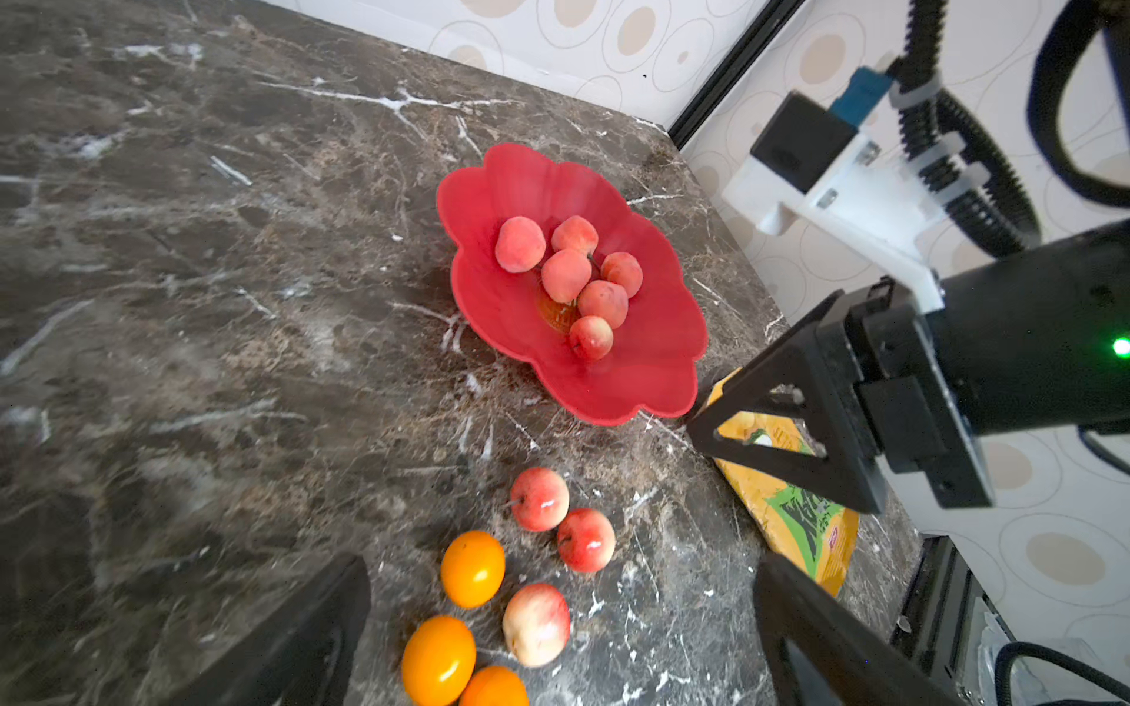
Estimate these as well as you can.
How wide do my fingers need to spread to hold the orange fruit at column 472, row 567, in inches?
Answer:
1.3 inches
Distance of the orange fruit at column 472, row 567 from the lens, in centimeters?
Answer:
20.0 centimeters
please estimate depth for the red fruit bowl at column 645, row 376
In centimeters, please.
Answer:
34.2 centimeters
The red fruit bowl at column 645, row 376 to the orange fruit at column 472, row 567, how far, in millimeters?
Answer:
202 millimeters
